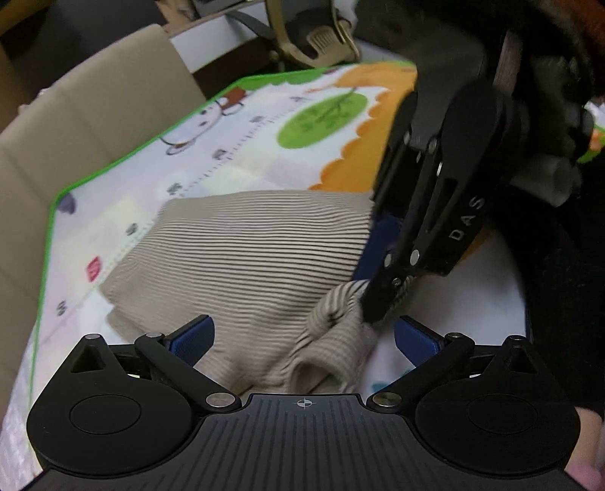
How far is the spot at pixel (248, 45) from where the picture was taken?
0.861 meters.
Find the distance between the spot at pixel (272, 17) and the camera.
0.745 meters.
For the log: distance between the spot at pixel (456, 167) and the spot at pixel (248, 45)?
1.110 meters.
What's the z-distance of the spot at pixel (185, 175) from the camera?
0.446 meters.
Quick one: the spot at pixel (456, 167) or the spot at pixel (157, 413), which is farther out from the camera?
The spot at pixel (456, 167).
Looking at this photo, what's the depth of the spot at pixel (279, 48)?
0.821 meters.
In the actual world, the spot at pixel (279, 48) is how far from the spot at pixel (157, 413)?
1.087 meters.
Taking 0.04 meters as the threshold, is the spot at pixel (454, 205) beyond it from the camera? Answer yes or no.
Yes.
